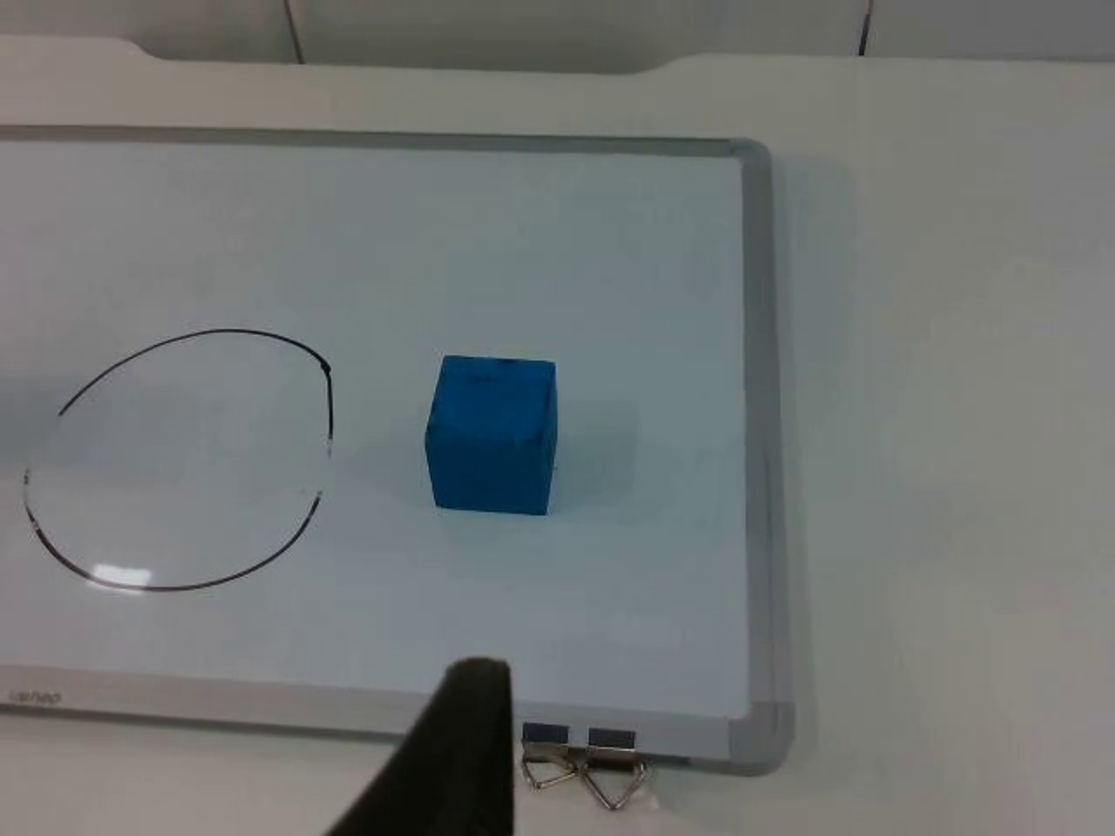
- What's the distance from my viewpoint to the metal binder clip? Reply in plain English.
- Relative to the camera, the metal binder clip sits at a depth of 39.7 cm.
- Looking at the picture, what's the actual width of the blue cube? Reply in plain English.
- In reality, the blue cube is 5.7 cm wide.
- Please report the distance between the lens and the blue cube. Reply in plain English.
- The blue cube sits 43.6 cm from the camera.
